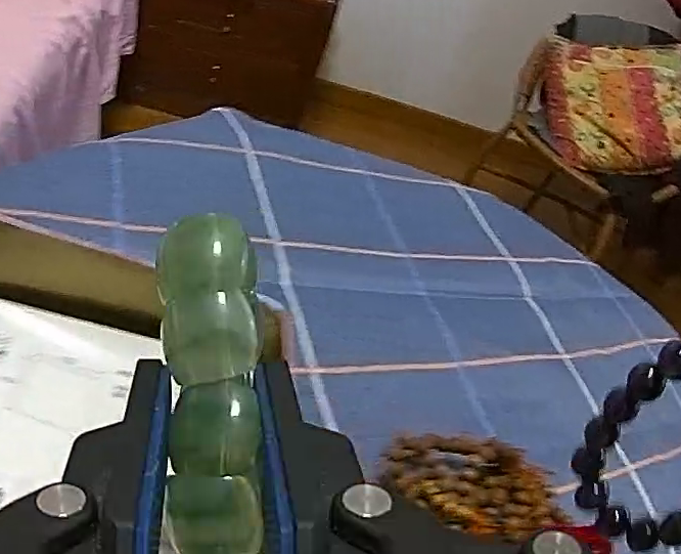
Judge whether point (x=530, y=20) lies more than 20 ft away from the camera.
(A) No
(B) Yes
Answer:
A
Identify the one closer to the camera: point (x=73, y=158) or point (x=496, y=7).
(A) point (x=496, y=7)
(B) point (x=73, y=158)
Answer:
B
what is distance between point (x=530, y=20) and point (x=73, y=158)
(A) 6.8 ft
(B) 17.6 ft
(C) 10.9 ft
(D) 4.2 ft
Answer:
A
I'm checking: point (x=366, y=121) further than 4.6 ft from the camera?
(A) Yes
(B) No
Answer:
A
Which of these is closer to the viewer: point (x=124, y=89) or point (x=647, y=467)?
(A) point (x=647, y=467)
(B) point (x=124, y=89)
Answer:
A
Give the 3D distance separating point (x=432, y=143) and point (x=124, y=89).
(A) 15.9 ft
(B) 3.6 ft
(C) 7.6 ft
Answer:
B
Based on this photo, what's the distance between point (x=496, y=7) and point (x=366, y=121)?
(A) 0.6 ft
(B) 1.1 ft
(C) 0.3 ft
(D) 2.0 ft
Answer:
D
